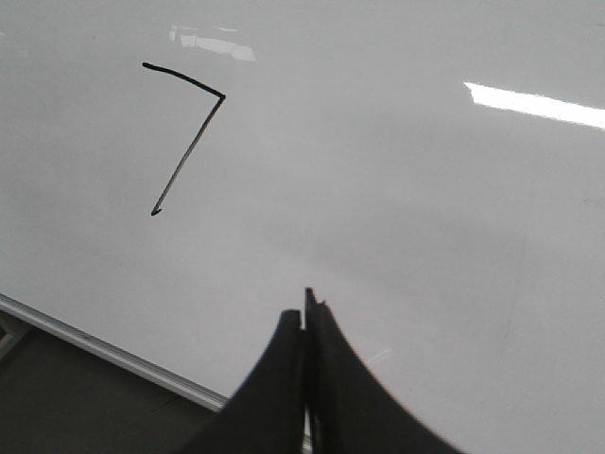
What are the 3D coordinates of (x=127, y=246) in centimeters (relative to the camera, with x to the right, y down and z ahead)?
(-15.7, 2.7, 42.4)

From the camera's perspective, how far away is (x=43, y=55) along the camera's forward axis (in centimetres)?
42.9

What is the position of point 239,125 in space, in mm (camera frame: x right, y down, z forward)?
(-48, -72, 369)

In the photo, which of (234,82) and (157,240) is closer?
(234,82)

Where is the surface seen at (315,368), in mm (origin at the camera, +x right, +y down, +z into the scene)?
(3, 28, 86)

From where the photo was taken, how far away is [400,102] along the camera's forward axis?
0.319 metres

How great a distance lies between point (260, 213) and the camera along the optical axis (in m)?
0.369

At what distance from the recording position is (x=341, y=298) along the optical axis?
0.349 m

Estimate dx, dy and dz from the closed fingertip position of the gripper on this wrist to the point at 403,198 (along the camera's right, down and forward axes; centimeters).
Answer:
(7.0, -4.5, 21.0)

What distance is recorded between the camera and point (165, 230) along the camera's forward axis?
1.332ft

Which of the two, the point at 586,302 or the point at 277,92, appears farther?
the point at 277,92

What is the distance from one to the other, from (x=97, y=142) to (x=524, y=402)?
397 mm

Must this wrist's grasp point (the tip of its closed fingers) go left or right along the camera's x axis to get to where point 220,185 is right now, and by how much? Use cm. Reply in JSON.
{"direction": "left", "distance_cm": 6.8}

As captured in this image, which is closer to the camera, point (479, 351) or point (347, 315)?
point (479, 351)

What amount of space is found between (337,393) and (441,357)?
27.5 centimetres

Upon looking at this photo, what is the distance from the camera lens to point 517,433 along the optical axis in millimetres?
309

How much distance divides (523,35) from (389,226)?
145 millimetres

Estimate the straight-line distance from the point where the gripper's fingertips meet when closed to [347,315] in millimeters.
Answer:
238

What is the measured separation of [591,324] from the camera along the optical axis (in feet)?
0.959

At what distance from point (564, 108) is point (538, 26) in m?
0.051

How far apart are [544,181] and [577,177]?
0.057ft

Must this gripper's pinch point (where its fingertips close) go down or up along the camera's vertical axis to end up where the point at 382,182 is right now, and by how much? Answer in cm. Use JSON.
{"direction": "up", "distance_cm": 5.6}

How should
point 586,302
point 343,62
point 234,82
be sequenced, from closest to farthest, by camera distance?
1. point 586,302
2. point 343,62
3. point 234,82

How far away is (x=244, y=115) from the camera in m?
0.366

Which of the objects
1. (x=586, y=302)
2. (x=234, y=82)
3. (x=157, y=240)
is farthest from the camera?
(x=157, y=240)

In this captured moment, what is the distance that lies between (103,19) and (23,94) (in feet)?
0.386

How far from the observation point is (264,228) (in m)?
0.369
